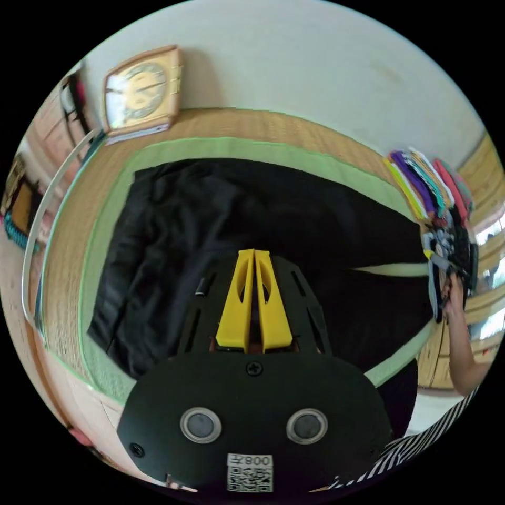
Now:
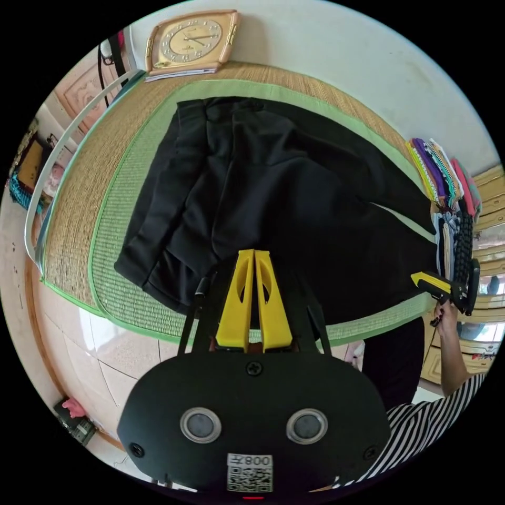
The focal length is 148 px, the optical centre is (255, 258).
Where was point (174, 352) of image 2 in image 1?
hidden
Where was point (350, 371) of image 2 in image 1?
on the gripper
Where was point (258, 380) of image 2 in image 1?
on the gripper
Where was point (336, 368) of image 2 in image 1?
on the gripper
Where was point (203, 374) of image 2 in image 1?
on the gripper
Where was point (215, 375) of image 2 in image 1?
on the gripper
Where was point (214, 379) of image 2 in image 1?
on the gripper
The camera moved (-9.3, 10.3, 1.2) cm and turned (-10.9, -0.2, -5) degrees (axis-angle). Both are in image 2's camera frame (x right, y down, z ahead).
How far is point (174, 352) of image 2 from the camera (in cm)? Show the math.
Match in image 1: hidden, so can't triangulate
Depth: about 67.9 cm
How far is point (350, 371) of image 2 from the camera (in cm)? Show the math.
Match in image 1: it moves with the camera, so can't triangulate
Depth: about 4.2 cm
